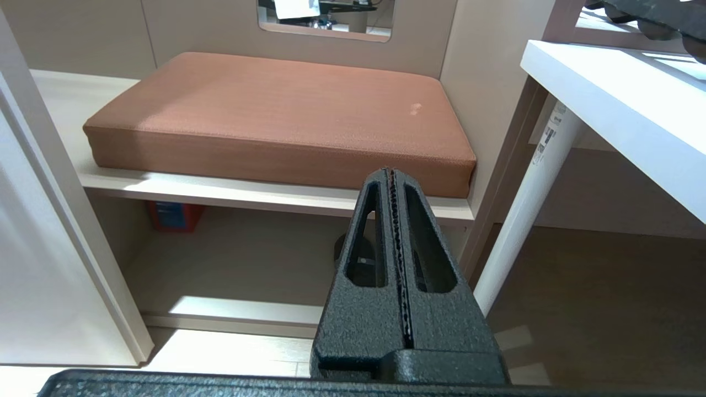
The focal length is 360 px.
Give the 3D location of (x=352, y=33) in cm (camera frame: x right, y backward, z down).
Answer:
(-0.5, -90.3, -42.0)

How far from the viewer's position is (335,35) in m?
0.905

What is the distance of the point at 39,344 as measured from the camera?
70.7 centimetres

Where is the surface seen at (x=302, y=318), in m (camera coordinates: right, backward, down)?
(-0.122, -0.833, 0.284)

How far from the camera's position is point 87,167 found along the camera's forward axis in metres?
0.633

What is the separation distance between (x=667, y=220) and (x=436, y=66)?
3.472 ft

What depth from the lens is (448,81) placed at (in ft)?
2.870

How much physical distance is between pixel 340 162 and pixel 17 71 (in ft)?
1.423

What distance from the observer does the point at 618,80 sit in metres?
0.328

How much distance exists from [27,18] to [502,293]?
4.759 feet

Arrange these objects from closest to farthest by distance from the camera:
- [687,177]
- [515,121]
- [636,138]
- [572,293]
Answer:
[687,177], [636,138], [515,121], [572,293]

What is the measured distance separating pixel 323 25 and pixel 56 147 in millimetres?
647

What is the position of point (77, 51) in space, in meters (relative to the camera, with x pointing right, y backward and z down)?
(-0.738, -0.939, -0.391)

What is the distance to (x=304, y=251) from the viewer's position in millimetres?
994

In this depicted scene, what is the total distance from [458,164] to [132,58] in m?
0.902

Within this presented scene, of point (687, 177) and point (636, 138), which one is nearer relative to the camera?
point (687, 177)

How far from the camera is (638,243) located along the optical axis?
4.016 feet

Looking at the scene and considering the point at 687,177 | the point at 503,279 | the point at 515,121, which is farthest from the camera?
the point at 503,279

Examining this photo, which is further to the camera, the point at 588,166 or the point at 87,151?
the point at 588,166

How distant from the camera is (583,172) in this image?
1140mm

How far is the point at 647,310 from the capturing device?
1.022 m

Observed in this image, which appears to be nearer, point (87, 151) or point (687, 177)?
point (687, 177)

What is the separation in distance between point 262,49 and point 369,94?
0.347 meters
